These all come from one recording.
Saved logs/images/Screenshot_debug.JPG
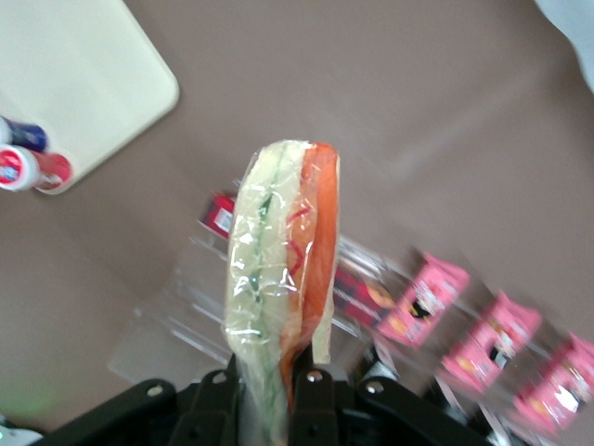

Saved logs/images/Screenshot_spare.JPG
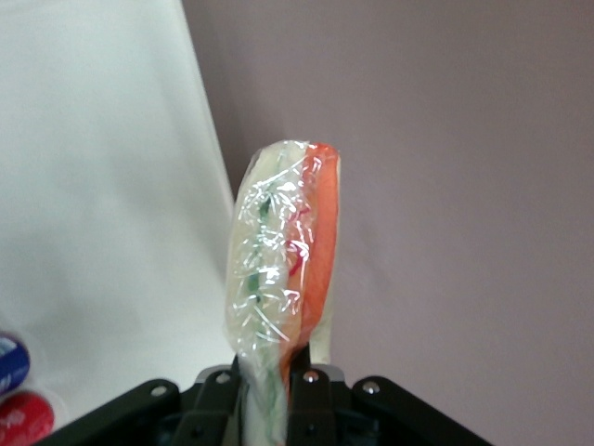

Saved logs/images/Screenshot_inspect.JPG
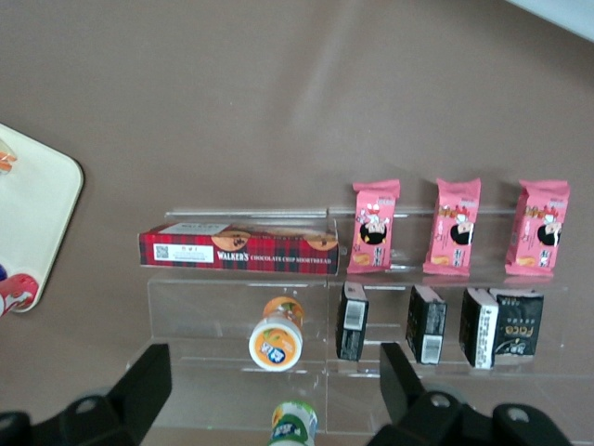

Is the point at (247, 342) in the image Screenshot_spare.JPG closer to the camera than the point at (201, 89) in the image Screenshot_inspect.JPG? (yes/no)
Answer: yes
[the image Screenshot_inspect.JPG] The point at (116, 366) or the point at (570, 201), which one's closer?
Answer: the point at (570, 201)
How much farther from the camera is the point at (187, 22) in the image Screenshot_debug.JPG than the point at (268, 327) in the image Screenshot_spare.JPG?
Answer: 0.369 m
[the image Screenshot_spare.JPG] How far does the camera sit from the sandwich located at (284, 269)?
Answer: about 0.134 m
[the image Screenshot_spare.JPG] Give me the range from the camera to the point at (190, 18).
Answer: about 0.296 m
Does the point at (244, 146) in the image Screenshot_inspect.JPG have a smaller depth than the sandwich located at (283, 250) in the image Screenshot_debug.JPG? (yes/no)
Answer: no
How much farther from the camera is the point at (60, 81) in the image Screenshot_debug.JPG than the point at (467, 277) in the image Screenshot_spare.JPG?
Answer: 0.193 m
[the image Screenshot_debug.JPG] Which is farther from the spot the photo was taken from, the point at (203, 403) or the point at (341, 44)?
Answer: the point at (341, 44)
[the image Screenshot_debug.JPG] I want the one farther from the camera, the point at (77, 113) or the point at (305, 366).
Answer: the point at (77, 113)
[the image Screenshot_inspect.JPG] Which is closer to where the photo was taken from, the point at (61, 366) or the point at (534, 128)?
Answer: the point at (534, 128)
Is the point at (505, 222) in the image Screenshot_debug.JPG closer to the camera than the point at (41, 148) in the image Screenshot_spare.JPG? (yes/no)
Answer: no
